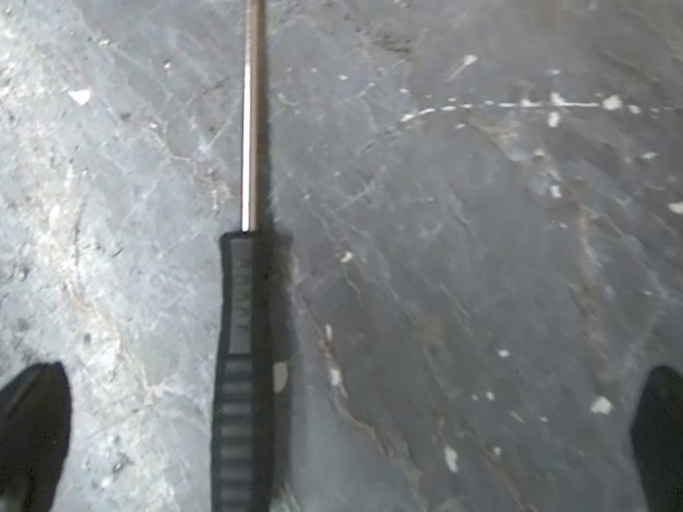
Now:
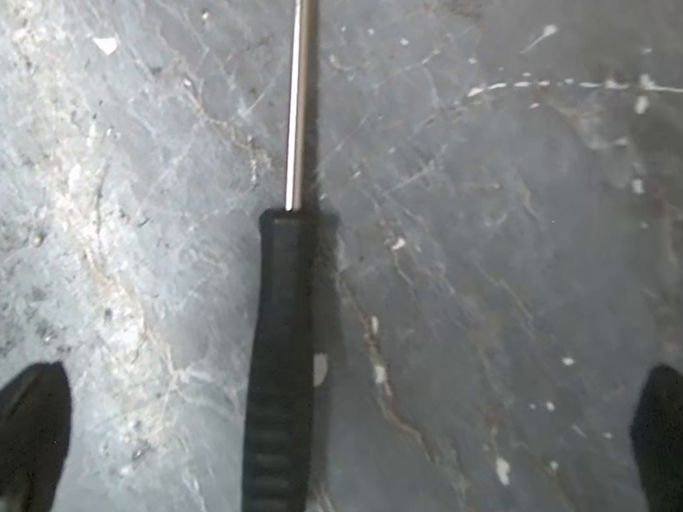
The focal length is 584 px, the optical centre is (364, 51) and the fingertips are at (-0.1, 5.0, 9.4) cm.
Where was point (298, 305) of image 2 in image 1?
[256, 314]
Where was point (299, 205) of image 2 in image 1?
[255, 226]
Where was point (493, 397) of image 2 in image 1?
[438, 391]
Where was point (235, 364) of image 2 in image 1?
[203, 377]
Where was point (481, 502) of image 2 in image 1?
[433, 490]
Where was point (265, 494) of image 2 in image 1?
[230, 485]
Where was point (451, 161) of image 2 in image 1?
[390, 180]
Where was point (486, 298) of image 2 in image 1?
[427, 300]
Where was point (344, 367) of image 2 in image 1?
[302, 372]
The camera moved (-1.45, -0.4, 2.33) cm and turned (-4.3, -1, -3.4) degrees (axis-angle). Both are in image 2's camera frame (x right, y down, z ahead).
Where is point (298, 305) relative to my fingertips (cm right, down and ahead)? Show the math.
In image 1: (256, 314)
Lens distortion: small
Corrected for the turn = (256, 314) rotated by (4.3, 1, 3.4) degrees = (256, 256)
Shift in y = 256 - 305 = -49 px
Pixels from centre = 256 - 51 = 205 px
Depth = (focal length * move down - pixels from centre * move ahead) / shift = (584 * (-0.4) - 205 * 2.33) / (-49) = (-233.6 - 477.65) / (-49) = -711.25 / (-49) = 14.5 cm
Right of the camera ~ -1.6 cm
Down from the camera ~ 5.9 cm
Offset = (right, down, depth) - fingertips = (-1.6, 5.9, 14.5) - (-0.1, 5.0, 9.4) = (-1.5, 0.9, 5.1) cm
Is that point where the fingertips would close? no
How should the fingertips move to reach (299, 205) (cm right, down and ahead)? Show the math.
In image 1: (255, 226)
Lens distortion: small
Corrected for the turn = (255, 226) rotated by (4.3, 1, 3.4) degrees = (259, 172)
Shift in x = 259 - 299 = -40 px
Pixels from centre = 259 - 364 = -105 px
Depth = (focal length * move right - pixels from centre * move ahead) / shift = (584 * (-1.45) - (-105) * 2.33) / (-40) = (-846.8 - (-244.65)) / (-40) = -602.15 / (-40) = 15.1 cm
Right of the camera ~ -1.7 cm
Down from the camera ~ 3.7 cm
Offset = (right, down, depth) - fingertips = (-1.7, 3.7, 15.1) - (-0.1, 5.0, 9.4) = (-1.6, -1.3, 5.7) cm
Is that point where the fingertips would close? no
